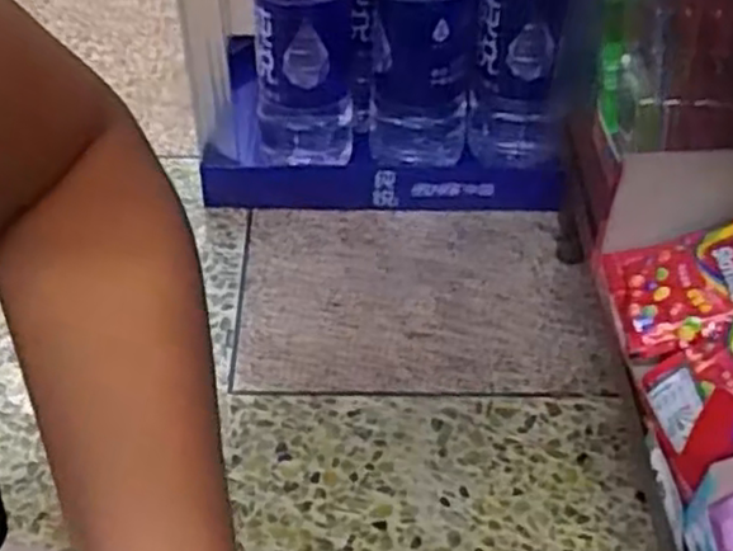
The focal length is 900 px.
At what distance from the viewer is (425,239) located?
32.48 inches

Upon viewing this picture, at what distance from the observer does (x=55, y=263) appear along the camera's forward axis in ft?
0.973

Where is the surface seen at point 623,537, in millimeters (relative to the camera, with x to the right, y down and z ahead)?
(173, 178, 623)

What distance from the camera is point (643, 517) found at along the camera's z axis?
24.82 inches

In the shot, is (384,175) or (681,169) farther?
(384,175)

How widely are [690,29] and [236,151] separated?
0.447 metres

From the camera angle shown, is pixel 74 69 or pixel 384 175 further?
pixel 384 175

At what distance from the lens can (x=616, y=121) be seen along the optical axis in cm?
63.4

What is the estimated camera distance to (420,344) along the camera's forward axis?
2.441ft

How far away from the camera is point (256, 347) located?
29.01 inches

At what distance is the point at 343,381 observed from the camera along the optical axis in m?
0.717

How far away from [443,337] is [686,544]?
1.063 ft

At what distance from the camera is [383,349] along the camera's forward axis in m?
0.740

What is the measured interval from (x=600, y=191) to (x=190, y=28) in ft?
1.231

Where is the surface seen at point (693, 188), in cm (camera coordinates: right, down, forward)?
(19.0, -5.1, 54.5)

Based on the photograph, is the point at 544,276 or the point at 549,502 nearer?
the point at 549,502

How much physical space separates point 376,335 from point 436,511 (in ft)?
0.549

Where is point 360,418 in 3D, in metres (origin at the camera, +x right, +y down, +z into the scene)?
(-0.005, 0.110, 0.690)

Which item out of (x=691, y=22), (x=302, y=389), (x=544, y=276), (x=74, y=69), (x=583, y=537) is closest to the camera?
(x=74, y=69)

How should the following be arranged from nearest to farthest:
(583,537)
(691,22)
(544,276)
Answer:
(691,22), (583,537), (544,276)

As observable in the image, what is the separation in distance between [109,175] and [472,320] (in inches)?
19.36

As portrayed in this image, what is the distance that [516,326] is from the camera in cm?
75.5

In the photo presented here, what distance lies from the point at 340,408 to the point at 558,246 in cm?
25.1
